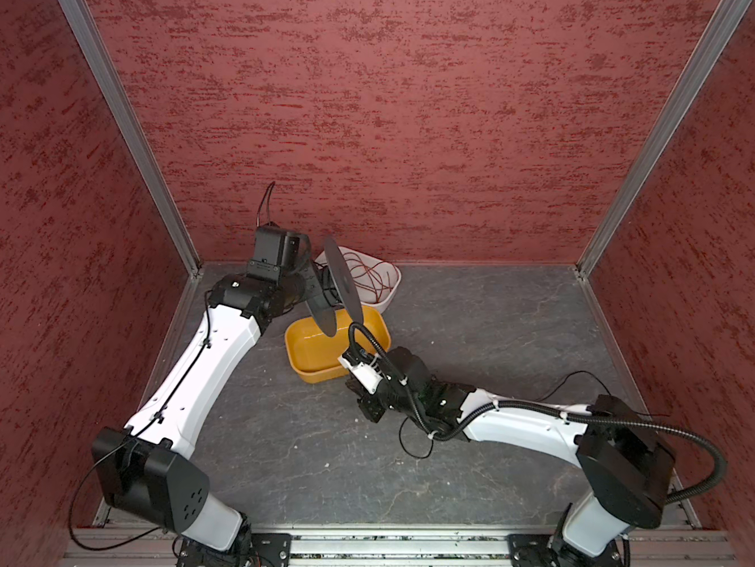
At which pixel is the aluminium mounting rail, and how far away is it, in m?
(321, 558), 0.773 m
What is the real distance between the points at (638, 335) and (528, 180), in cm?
48.1
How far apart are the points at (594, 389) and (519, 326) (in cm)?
23.1
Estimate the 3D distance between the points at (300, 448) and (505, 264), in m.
0.80
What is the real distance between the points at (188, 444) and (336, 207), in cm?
78.4
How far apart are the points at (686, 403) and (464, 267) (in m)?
0.63
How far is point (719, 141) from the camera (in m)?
0.79
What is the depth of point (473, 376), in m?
1.01
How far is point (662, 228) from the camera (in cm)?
95.2
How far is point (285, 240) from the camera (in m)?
0.60
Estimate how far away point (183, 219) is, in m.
1.16
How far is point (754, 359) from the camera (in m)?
0.72
